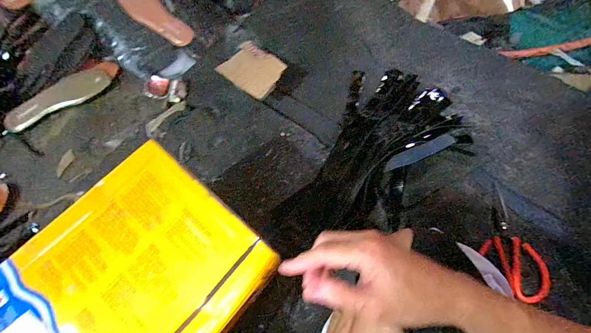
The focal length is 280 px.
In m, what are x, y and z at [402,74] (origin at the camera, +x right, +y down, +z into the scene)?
(0.271, -0.233, 0.720)

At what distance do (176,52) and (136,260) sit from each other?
0.637m

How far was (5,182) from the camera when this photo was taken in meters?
0.655

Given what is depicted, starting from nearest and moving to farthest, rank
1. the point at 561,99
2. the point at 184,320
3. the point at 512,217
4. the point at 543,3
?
the point at 184,320 → the point at 512,217 → the point at 561,99 → the point at 543,3

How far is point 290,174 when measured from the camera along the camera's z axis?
0.598 m

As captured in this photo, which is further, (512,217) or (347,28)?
(347,28)

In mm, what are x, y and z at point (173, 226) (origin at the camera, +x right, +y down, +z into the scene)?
(-147, 73, 343)

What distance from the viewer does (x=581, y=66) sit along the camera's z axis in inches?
25.62

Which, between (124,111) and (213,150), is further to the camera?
(124,111)

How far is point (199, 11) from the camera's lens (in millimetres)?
811

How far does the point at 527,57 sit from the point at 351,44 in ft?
1.417

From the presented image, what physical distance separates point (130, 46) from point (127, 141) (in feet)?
0.894

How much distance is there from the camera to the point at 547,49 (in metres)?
0.684

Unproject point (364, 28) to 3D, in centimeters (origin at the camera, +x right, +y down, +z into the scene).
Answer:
(19.4, -39.1, 80.6)

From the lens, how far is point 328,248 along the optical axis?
267 millimetres

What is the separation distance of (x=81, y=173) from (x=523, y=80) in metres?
1.080

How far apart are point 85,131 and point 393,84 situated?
2.540ft

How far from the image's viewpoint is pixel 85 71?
78.3 cm

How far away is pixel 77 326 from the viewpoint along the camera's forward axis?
299mm

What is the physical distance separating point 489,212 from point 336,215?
302mm

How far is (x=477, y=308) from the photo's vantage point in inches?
9.63

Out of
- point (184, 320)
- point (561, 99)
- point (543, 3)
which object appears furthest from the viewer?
point (543, 3)
